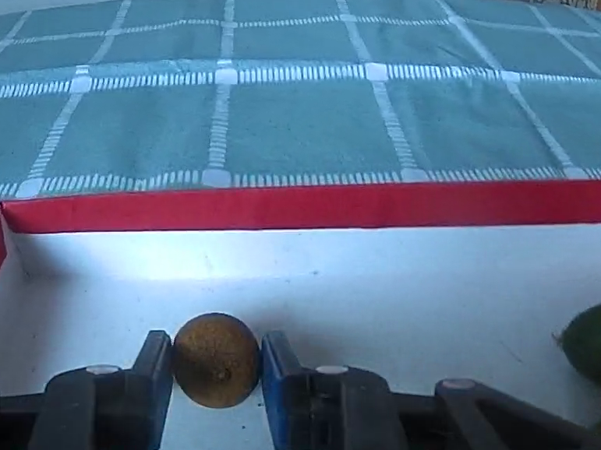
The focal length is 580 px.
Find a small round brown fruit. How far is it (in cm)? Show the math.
Position in the image: (217, 356)
Edges: (217, 313), (217, 408)
Size in the image = 408 - 313 = 95 px
Actual size ≈ 2.5 cm
Distance = focal length × actual size / size in the image = 580 × 2.5 / 95 = 15.3 cm
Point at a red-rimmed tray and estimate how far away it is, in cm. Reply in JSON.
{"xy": [354, 205], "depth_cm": 19.3}
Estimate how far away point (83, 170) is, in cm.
27.6
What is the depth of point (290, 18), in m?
0.427
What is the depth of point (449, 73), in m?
0.341
